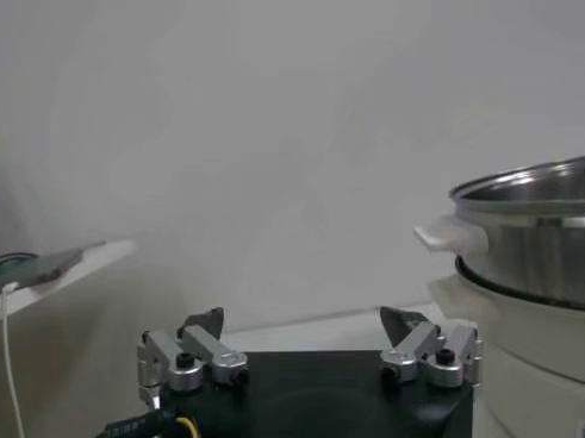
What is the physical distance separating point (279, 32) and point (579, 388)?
596 millimetres

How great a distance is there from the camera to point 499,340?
0.318m

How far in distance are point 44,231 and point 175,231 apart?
0.253m

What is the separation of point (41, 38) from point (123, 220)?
341 mm

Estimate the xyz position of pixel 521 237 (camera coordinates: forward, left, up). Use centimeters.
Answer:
(27.4, -15.8, -1.3)

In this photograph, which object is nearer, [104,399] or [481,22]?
[481,22]

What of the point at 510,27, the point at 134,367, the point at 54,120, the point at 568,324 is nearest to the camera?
the point at 568,324

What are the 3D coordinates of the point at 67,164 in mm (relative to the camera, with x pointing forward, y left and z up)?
(691, 406, 97)

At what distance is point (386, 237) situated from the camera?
0.673 meters

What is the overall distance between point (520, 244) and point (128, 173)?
0.617 metres

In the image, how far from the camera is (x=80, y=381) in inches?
29.62

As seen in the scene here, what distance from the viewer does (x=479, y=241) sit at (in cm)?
30.7

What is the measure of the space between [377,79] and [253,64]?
203 millimetres

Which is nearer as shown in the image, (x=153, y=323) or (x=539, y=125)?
(x=539, y=125)

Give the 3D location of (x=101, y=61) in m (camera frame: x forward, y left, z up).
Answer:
(0.660, 0.327, 0.270)

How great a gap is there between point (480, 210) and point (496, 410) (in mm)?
187

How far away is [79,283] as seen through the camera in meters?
0.722

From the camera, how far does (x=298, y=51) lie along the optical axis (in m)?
0.636

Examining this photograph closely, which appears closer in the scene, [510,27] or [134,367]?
[510,27]

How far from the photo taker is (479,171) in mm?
645

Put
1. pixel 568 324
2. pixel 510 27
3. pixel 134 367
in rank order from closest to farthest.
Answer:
1. pixel 568 324
2. pixel 510 27
3. pixel 134 367

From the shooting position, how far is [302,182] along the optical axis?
0.668m

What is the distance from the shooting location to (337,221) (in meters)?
0.674
